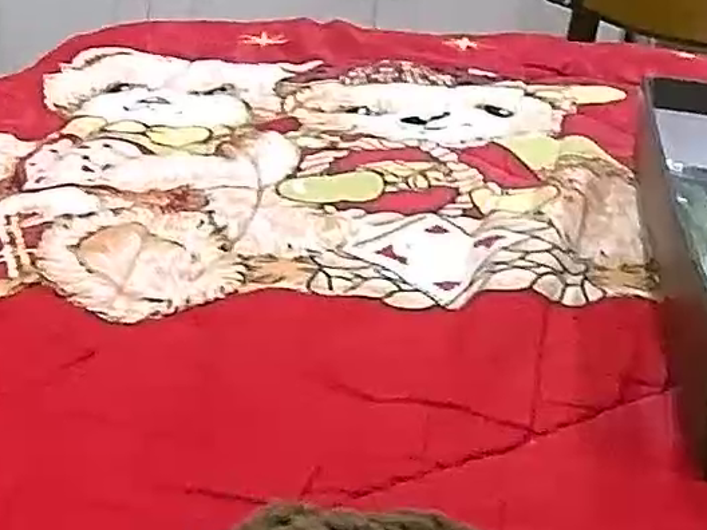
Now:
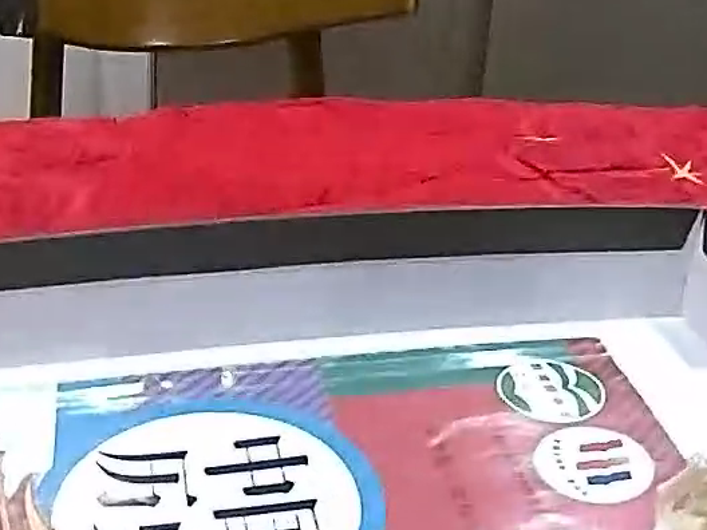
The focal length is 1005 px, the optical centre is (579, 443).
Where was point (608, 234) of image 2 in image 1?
out of view
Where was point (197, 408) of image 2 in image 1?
out of view
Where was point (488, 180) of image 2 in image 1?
out of view
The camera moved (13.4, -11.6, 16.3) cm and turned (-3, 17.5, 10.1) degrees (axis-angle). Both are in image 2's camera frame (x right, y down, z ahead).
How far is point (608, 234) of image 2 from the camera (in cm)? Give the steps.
Same point in image 1: out of view, so can't triangulate
Estimated depth ≈ 31.1 cm
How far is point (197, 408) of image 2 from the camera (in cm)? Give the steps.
Same point in image 1: out of view, so can't triangulate
Estimated depth ≈ 24.6 cm
